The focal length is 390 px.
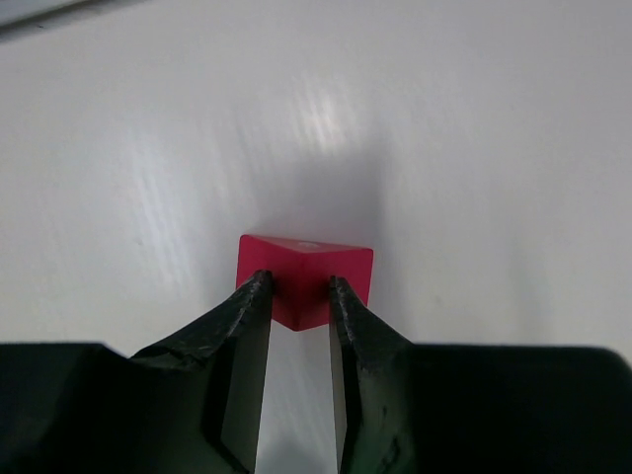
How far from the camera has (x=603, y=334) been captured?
167mm

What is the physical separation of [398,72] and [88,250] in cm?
15.1

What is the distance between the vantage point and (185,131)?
0.522ft

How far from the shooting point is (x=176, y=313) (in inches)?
6.73

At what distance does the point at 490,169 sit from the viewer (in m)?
0.16

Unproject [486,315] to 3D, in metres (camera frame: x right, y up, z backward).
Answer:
(0.074, -0.032, -0.167)

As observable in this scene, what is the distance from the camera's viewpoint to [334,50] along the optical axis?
0.15 metres

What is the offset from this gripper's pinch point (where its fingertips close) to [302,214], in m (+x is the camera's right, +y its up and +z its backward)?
(0.000, 0.027, -0.013)

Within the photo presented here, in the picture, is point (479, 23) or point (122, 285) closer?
point (479, 23)

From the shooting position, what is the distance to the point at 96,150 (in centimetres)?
16.1

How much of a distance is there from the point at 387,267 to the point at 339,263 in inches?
1.15

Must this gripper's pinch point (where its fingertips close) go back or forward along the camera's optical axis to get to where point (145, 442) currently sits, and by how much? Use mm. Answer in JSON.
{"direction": "back", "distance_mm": 101}

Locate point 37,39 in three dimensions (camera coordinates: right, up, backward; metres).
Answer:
(-0.113, 0.081, -0.155)

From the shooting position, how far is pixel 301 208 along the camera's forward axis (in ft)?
0.53

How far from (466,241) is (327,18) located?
10.6 centimetres

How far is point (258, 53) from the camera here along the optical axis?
15.4 cm

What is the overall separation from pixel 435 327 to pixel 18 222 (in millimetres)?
187

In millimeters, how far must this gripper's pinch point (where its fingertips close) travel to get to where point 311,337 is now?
34

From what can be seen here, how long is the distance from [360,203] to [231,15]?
0.09m

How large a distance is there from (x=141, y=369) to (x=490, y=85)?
0.16 meters

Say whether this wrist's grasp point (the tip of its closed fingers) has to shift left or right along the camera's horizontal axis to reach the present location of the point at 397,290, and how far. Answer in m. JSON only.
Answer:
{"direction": "right", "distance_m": 0.041}

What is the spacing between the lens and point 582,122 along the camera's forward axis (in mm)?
154

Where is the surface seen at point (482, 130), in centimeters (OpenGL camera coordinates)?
(6.7, 4.4, -15.6)

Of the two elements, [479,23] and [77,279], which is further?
[77,279]
